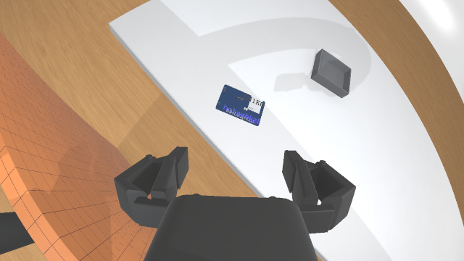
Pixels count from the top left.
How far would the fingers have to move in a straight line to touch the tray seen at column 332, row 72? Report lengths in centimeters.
44.4
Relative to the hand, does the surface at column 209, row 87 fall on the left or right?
left
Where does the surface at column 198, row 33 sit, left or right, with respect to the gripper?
left
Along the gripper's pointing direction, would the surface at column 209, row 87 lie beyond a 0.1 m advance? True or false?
True.
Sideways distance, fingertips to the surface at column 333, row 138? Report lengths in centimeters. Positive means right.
+21.0
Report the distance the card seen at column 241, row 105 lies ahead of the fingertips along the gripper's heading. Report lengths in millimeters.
249
